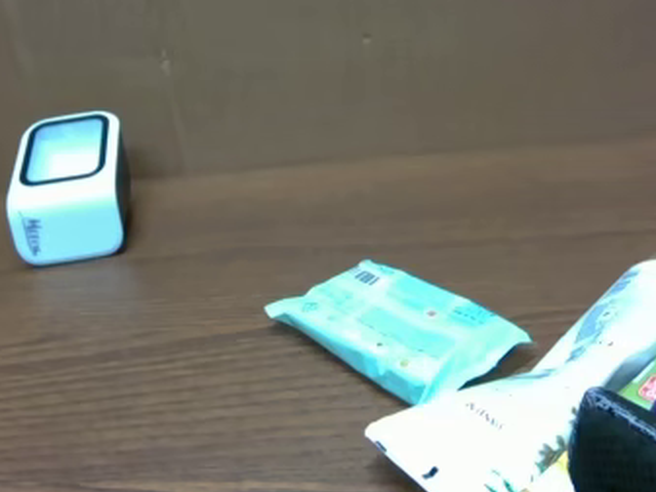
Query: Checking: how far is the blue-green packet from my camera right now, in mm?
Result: 351mm.
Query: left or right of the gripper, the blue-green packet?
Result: Right.
